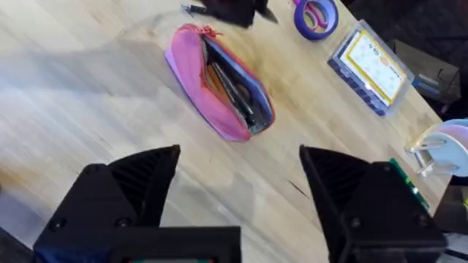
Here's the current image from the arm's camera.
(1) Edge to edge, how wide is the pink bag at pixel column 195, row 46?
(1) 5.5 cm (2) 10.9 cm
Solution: (2) 10.9 cm
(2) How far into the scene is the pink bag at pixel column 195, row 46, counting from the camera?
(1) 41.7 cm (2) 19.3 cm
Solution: (1) 41.7 cm
